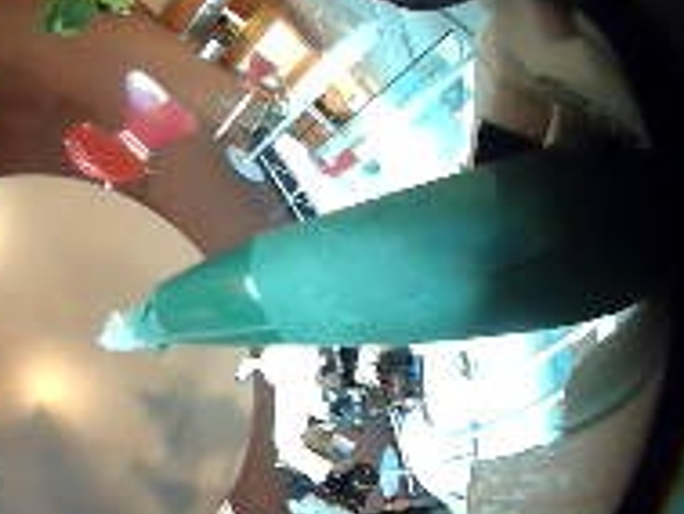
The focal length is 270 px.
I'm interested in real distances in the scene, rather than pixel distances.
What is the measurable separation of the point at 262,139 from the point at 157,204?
2400 mm

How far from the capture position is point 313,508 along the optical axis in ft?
0.65

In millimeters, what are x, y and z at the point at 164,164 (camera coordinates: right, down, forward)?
(-1382, -841, 1892)

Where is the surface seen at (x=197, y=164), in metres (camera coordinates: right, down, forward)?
(-1.298, -0.947, 2.326)

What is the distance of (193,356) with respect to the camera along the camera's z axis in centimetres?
51.6

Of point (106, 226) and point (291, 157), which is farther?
point (291, 157)

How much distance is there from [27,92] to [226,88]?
14.018 ft

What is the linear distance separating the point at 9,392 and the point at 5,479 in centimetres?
14.7

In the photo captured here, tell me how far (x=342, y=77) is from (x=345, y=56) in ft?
1.45

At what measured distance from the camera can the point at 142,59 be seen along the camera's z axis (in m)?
2.73

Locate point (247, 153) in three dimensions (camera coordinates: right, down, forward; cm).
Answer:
(-113.0, -140.7, 342.9)

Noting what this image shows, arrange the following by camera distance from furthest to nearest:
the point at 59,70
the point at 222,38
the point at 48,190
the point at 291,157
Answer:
the point at 222,38, the point at 291,157, the point at 59,70, the point at 48,190

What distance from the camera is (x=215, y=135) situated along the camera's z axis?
3033 millimetres

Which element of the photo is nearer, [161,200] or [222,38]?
[161,200]

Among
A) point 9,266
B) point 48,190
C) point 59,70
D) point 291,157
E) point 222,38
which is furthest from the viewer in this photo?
point 222,38

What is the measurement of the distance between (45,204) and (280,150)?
11.422ft

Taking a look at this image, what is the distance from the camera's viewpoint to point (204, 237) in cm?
186.2

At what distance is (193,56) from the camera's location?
4.64m

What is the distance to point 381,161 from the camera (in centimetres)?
475.3

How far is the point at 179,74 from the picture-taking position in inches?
132.59

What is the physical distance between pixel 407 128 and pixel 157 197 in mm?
4029

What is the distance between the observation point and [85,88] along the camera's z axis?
1.48 m

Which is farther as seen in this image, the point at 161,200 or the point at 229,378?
the point at 161,200
